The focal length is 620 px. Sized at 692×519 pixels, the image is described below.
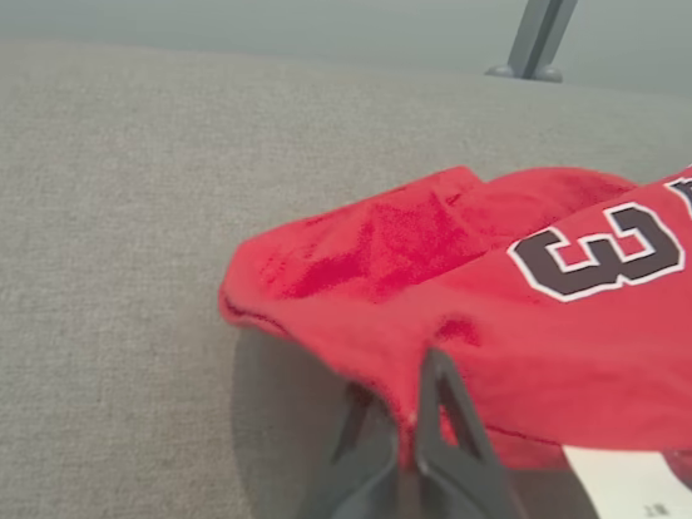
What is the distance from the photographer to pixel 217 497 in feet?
0.690

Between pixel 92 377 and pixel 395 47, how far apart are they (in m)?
0.600

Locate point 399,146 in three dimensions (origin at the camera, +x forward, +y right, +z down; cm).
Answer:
(36.5, 3.2, -6.6)

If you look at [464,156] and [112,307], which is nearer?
[112,307]

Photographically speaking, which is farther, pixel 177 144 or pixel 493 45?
pixel 493 45

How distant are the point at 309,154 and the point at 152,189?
0.085 m

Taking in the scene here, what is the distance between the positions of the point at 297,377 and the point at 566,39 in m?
0.684

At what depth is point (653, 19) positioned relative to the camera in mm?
753

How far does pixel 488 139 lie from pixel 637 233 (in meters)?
0.143

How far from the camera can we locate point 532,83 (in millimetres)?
469

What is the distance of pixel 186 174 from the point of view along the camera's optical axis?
323mm

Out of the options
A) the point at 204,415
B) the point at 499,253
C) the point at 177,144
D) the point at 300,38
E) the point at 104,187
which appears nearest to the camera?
the point at 204,415

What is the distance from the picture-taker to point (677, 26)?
0.760 metres

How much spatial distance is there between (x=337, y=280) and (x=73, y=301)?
10.5 centimetres

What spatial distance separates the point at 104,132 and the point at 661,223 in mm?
284

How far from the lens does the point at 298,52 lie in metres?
0.725

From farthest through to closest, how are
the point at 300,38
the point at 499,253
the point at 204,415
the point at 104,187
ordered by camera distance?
the point at 300,38 > the point at 104,187 > the point at 499,253 > the point at 204,415

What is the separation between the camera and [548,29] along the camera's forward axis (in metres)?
0.752

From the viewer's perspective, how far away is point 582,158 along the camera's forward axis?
1.260 ft

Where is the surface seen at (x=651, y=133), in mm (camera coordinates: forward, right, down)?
(429, 219, -91)

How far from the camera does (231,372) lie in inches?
9.50

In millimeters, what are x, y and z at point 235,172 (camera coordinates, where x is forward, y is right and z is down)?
(329, -56, -44)

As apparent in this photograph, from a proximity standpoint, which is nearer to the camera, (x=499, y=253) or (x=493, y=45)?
(x=499, y=253)
